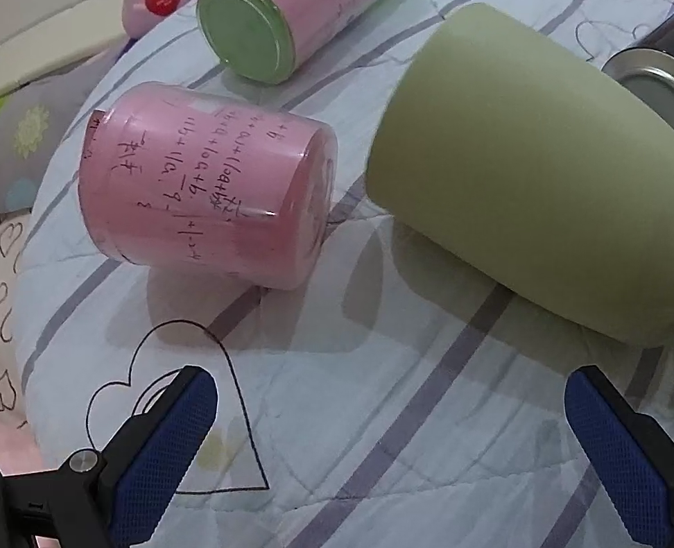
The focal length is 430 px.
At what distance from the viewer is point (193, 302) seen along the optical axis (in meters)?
0.150

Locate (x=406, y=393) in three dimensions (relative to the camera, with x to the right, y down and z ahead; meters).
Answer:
(0.021, 0.037, 0.127)

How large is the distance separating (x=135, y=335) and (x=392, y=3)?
246 mm

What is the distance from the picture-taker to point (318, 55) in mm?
216

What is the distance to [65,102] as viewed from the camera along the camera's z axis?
0.723 metres

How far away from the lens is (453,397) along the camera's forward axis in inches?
4.88

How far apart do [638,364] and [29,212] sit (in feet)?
3.550

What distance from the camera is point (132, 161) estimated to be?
109mm

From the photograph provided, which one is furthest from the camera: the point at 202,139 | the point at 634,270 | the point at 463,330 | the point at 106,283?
the point at 106,283

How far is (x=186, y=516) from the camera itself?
11.5 cm

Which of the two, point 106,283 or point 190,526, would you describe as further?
point 106,283

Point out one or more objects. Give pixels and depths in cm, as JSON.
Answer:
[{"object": "pink-and-green can", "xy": [301, 0], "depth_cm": 16.8}, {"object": "green cup", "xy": [543, 180], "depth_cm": 9.1}, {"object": "pink-wrapped roll", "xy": [211, 187], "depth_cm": 11.0}]

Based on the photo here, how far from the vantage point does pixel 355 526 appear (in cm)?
10.9

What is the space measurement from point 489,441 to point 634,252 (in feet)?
0.225

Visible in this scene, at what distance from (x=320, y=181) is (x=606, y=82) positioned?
0.092 m

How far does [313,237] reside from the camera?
0.465 ft

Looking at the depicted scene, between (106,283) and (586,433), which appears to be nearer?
(586,433)

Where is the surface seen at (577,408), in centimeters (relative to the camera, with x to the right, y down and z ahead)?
(6.2, 3.7, 9.6)
